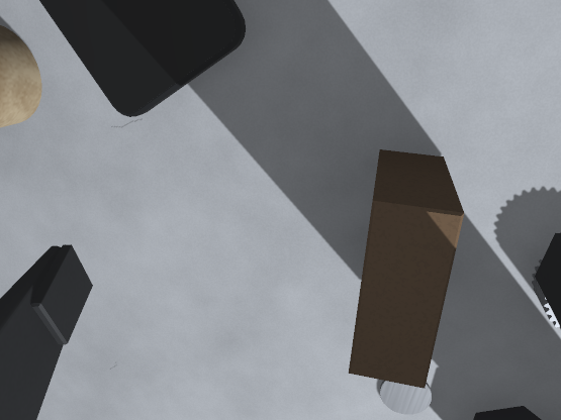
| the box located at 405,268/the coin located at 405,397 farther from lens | coin |
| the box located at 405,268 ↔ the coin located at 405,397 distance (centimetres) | 12.2 |
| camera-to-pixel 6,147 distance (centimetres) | 22.8 |
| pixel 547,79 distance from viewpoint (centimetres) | 16.0 |
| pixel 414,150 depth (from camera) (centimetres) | 18.1 |
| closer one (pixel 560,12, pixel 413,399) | pixel 560,12 |
